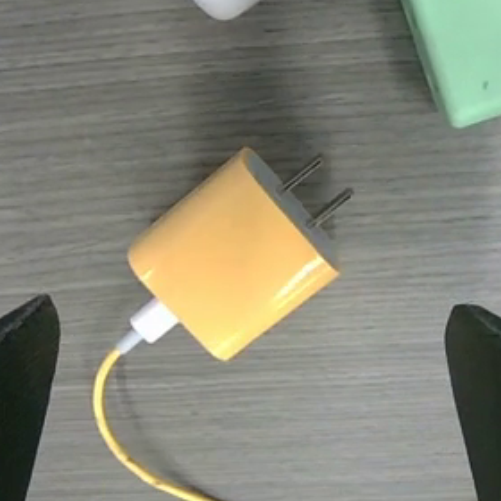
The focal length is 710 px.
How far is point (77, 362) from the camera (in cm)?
22.8
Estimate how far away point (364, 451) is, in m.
0.236
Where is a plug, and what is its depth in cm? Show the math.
Pixel: (235, 256)
Edge pixels: (179, 203), (278, 321)
Apparent span = sqrt((278 - 179)**2 + (321 - 203)**2) = 154 px
Actual span ~ 4.1 cm
Depth = focal length * actual span / apparent span = 710 * 4.1 / 154 = 18.9 cm
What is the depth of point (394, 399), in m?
0.229
